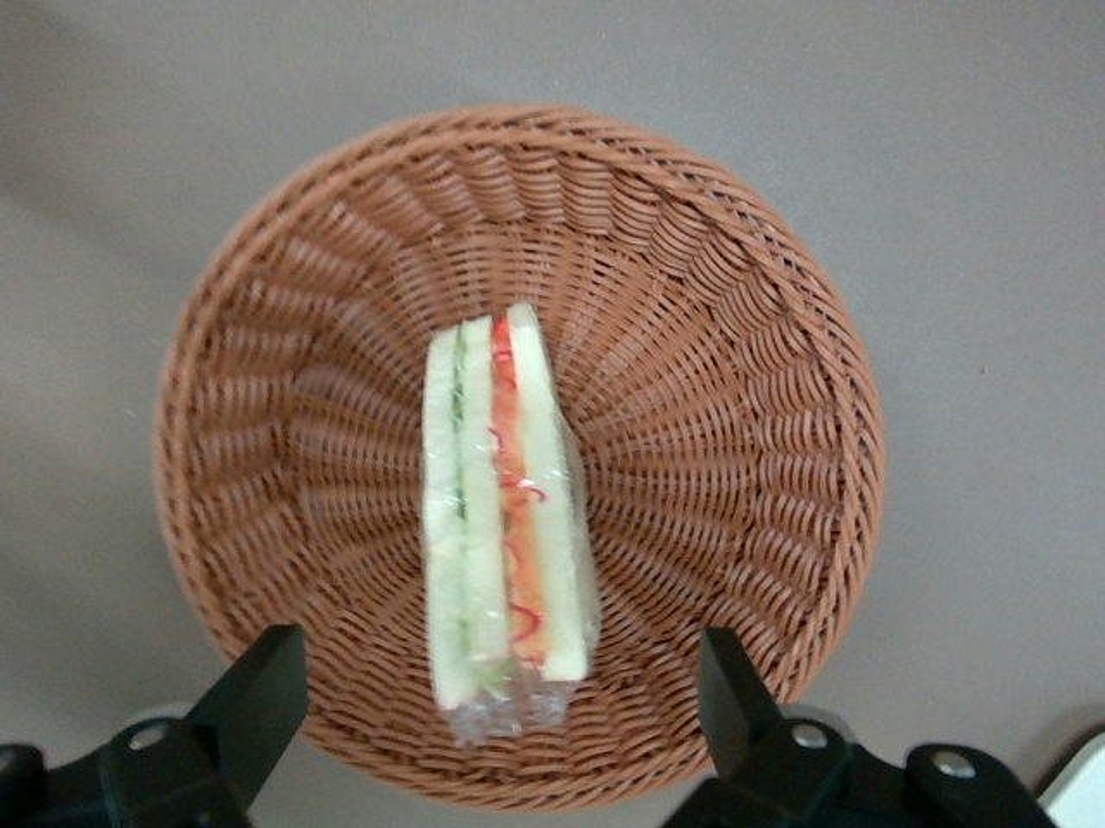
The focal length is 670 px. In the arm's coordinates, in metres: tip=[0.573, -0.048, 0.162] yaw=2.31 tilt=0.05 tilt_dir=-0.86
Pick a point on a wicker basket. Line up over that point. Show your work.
Wicker basket: at (715, 383)
Where the gripper would land: (527, 560)
Error right in the image ≈ 0.076 m
Error up in the image ≈ 0.046 m
Image right, in the arm's axes = (cos(yaw), sin(yaw)) = (cos(2.31), sin(2.31)) = (-0.674, 0.739)
Image up, in the arm's axes = (-sin(yaw), cos(yaw)) = (-0.739, -0.674)
Move = error right × image right + error up × image up = 0.076 × (-0.674, 0.739) + 0.046 × (-0.739, -0.674) = (-0.085, 0.025) m
Target = tip + move = (0.573, -0.048) + (-0.085, 0.025) = (0.488, -0.023) m
Length of the move = √((-0.085)² + 0.025²) = 0.089 m
Lined up before moving (within 0.02 m)? 0.089 ≥ 0.02, so no
